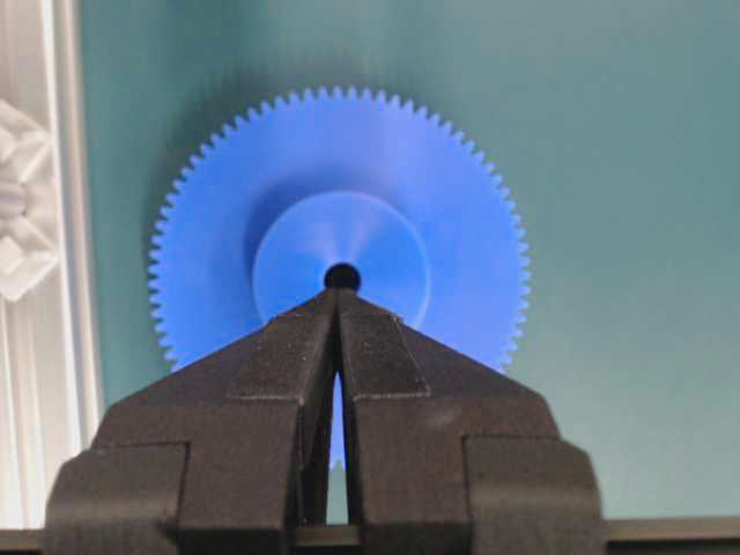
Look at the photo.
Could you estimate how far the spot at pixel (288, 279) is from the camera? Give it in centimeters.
23.7 centimeters

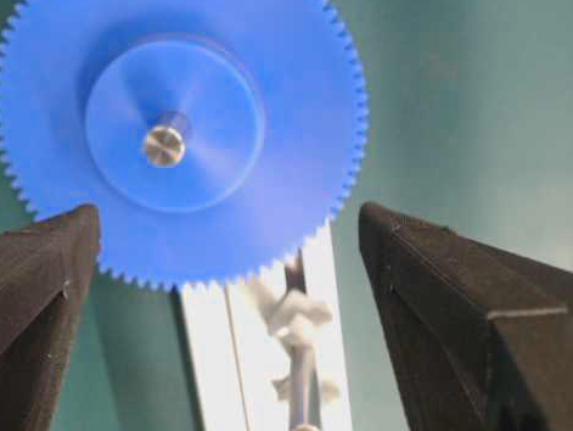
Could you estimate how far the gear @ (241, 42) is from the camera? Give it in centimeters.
23.1 centimeters

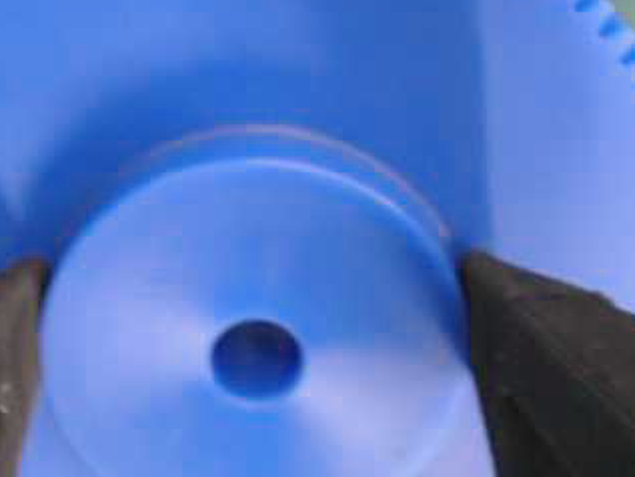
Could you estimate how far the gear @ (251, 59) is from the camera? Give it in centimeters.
16.2 centimeters

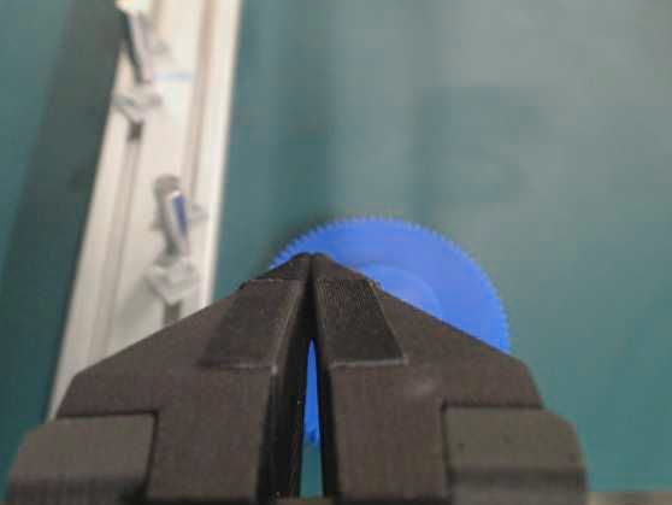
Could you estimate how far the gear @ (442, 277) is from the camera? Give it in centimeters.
39.3 centimeters

